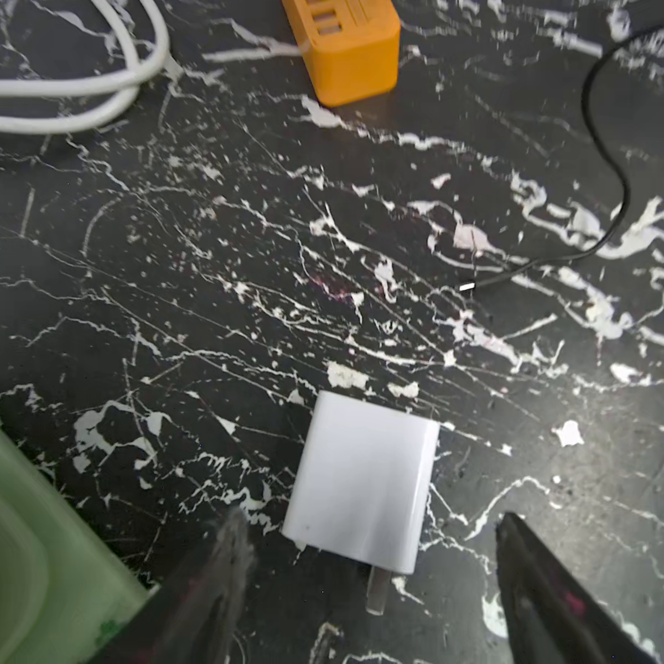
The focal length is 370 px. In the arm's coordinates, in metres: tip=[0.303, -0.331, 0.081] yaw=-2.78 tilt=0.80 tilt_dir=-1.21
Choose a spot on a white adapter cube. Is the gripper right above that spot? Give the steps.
White adapter cube: at (361, 485)
Spot straight below the gripper: (375, 512)
Offset right in the picture ≈ -0.005 m
Offset up in the picture ≈ 0.008 m
Picture right, in the arm's axes = (cos(yaw), sin(yaw)) = (cos(-2.78), sin(-2.78)) = (-0.935, -0.354)
Picture up, in the arm's axes = (-sin(yaw), cos(yaw)) = (0.354, -0.935)
Move = offset right * picture right + offset up * picture up = -0.005 * (-0.935, -0.354) + 0.008 * (0.354, -0.935) = (0.008, -0.006) m
Target = tip + move = (0.303, -0.331) + (0.008, -0.006) = (0.311, -0.337) m
Distance to move = sqrt(0.008^2 + (-0.006)^2) = 0.010 m
Lined up (within 0.02 m)? 0.010 < 0.02, so yes
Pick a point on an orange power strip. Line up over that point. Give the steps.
Orange power strip: at (347, 33)
Spot straight below the gripper: (375, 512)
Offset right in the picture ≈ -0.013 m
Offset up in the picture ≈ 0.210 m
Picture right, in the arm's axes = (cos(yaw), sin(yaw)) = (cos(-2.78), sin(-2.78)) = (-0.935, -0.354)
Picture up, in the arm's axes = (-sin(yaw), cos(yaw)) = (0.354, -0.935)
Move = offset right * picture right + offset up * picture up = -0.013 * (-0.935, -0.354) + 0.210 * (0.354, -0.935) = (0.086, -0.192) m
Target = tip + move = (0.303, -0.331) + (0.086, -0.192) = (0.389, -0.523) m
Distance to move = sqrt(0.086^2 + (-0.192)^2) = 0.210 m
Lined up before the move (within 0.02 m)? 0.210 >= 0.02, so no
